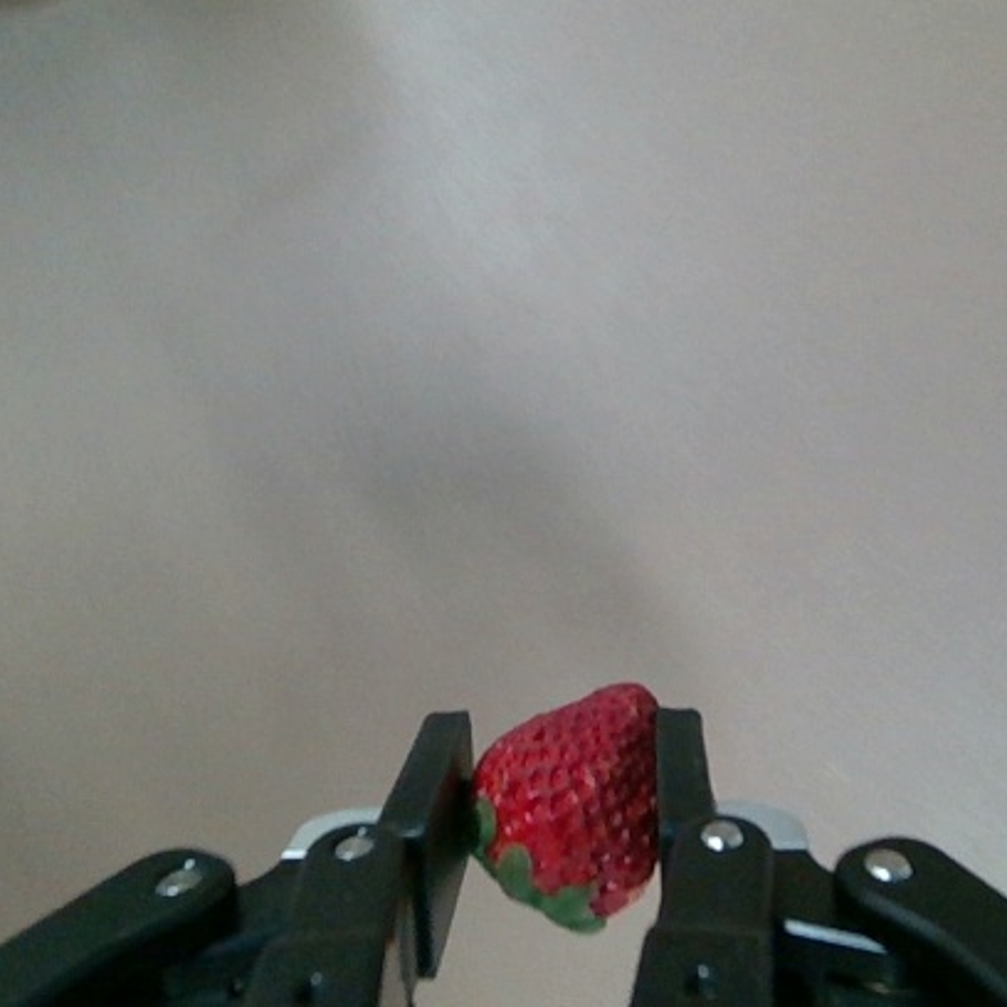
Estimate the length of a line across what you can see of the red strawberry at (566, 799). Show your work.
Actual size ≈ 3.1 cm
Endpoints: (566, 707), (566, 926)
Size in pixels = 926 - 707 = 219 px
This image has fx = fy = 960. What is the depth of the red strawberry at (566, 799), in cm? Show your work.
Distance = focal length × actual size / size in pixels = 960 × 3.1 / 219 = 13.6 cm
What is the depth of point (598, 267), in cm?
34.6
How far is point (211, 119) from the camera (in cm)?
38.0
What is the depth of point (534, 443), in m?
0.334
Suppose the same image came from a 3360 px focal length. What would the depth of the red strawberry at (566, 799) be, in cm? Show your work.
Distance = focal length × actual size / size in pixels = 3360 × 3.1 / 219 = 47.6 cm
